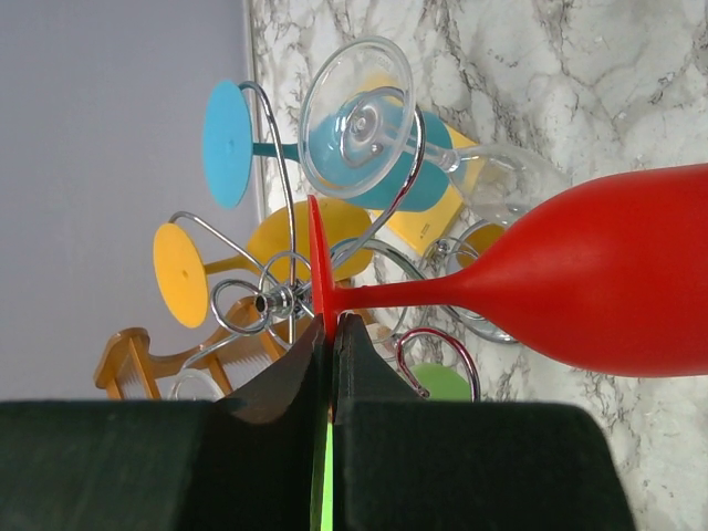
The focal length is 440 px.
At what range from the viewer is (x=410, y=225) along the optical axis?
0.560 meters

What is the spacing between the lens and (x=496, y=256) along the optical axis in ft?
0.519

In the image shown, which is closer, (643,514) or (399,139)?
(399,139)

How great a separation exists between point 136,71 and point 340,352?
0.732 m

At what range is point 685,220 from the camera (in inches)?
5.15

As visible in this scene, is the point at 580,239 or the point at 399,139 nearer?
the point at 580,239

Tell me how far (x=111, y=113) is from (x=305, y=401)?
2.313 feet

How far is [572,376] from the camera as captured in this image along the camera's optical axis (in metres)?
0.450

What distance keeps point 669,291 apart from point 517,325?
4.8 centimetres

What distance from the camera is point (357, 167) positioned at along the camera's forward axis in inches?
7.66

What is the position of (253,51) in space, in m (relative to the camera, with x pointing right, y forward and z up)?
(-0.192, 0.795, 0.406)

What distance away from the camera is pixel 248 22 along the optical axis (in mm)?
804

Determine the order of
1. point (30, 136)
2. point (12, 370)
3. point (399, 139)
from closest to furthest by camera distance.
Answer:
1. point (399, 139)
2. point (12, 370)
3. point (30, 136)

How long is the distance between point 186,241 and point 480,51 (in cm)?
41.5

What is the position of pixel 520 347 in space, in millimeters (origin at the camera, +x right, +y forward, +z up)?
(182, 484, -86)

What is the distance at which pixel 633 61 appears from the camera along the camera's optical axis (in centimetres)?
40.8

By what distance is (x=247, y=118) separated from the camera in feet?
0.796

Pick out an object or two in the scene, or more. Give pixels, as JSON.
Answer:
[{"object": "clear glass", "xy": [357, 116]}]
